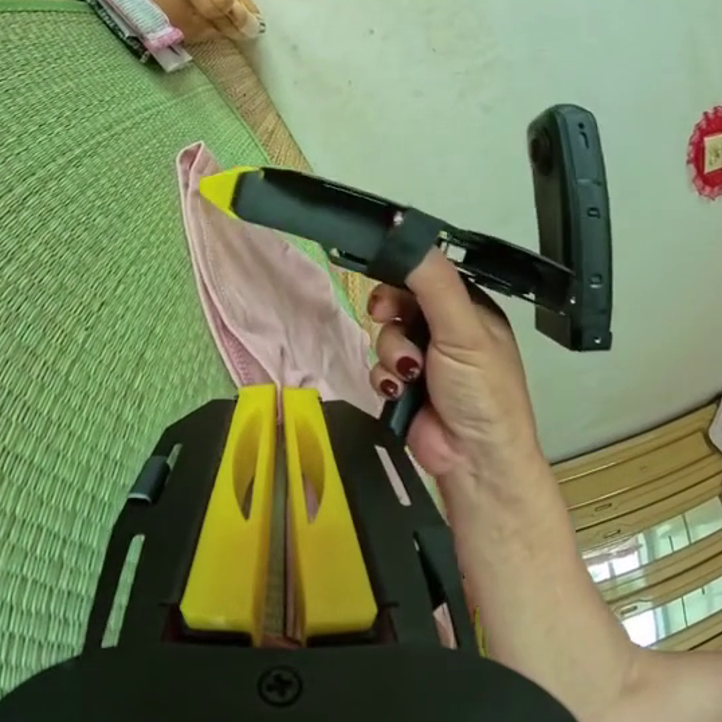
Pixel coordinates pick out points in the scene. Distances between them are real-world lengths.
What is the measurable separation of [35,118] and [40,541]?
0.23m

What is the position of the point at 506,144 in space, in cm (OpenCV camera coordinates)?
(36.6, -51.5, 81.2)

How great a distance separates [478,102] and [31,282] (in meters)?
0.92

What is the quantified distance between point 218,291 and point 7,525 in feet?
0.71

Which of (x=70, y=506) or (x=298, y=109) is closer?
(x=70, y=506)

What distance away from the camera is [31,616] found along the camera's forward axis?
0.08 meters

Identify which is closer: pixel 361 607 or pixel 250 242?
pixel 361 607

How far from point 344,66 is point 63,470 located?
89.0 cm

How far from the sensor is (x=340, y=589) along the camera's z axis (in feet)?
0.21

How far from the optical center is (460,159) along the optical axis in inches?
33.55

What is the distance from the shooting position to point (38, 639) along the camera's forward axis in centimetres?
8.2

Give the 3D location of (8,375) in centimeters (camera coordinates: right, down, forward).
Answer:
(-14.1, 0.2, 10.9)

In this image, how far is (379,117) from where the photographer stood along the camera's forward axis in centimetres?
78.0

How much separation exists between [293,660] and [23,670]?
13.4cm

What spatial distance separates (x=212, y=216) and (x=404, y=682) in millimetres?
335

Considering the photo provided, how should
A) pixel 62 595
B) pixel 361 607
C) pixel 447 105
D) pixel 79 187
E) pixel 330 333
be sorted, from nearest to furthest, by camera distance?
pixel 361 607 → pixel 62 595 → pixel 79 187 → pixel 330 333 → pixel 447 105

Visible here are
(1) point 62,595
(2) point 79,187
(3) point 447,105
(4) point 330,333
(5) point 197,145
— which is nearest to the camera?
(1) point 62,595

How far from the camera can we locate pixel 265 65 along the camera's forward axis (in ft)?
2.20

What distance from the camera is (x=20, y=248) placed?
0.13 meters

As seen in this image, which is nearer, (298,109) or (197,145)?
(197,145)

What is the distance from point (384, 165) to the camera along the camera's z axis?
0.87 m

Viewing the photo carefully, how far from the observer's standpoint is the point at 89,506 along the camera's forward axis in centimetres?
12.9

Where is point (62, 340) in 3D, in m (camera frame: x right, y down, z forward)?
(-0.137, -0.013, 0.140)
